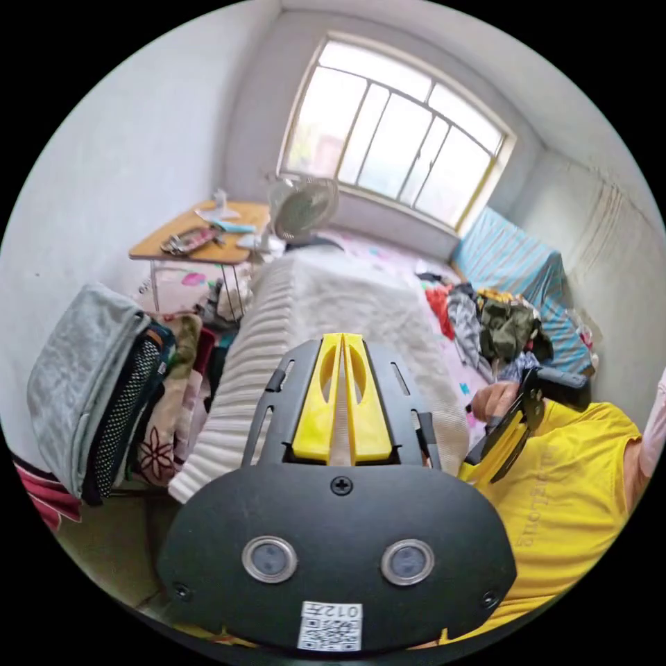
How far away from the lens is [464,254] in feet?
7.109

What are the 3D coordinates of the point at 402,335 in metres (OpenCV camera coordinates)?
(0.114, -0.007, 0.322)

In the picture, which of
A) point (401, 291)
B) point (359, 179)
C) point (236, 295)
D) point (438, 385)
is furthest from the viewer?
point (359, 179)

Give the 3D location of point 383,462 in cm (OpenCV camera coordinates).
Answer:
(1.7, 4.5, 6.2)

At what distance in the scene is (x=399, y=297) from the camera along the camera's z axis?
14.64 inches

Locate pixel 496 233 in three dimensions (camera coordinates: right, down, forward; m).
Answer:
(1.931, -1.272, 1.659)

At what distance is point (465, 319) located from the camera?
4.135 feet

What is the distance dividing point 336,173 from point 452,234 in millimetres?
1722

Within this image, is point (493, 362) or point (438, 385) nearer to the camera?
point (438, 385)

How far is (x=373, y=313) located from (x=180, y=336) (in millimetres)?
637

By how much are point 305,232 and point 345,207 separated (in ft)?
5.655

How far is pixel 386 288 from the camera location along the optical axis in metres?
0.371

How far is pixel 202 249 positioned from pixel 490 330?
169.9 cm

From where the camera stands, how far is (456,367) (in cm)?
106.5

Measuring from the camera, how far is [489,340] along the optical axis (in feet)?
3.694

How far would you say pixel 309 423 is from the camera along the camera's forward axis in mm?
71

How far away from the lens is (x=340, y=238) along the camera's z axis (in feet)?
6.150

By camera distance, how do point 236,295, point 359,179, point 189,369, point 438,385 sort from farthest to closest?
point 359,179, point 236,295, point 189,369, point 438,385

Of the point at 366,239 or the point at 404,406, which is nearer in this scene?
the point at 404,406

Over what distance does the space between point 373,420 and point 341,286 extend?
289 mm

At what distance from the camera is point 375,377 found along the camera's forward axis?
90mm

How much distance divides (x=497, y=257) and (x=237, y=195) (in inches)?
120.79

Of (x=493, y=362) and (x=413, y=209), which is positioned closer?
(x=493, y=362)
